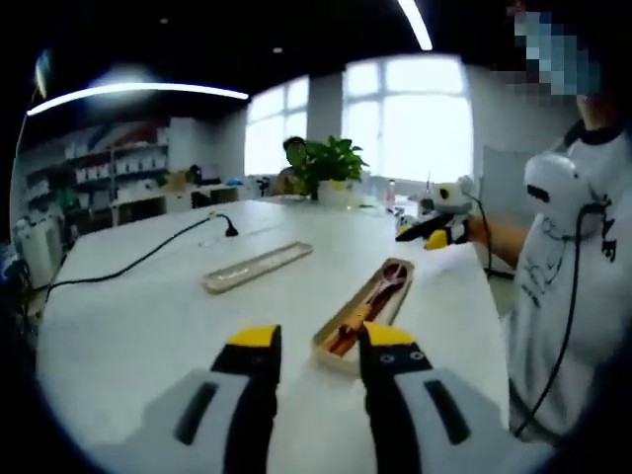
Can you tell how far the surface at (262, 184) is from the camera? 329.8 cm
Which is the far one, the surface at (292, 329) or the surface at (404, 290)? The surface at (404, 290)
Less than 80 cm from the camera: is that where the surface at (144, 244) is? Yes
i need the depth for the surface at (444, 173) 203.0 cm
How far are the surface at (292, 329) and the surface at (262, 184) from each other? 337.0 cm
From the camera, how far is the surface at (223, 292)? 26.6 cm
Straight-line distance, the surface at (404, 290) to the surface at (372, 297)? 6.2 cm
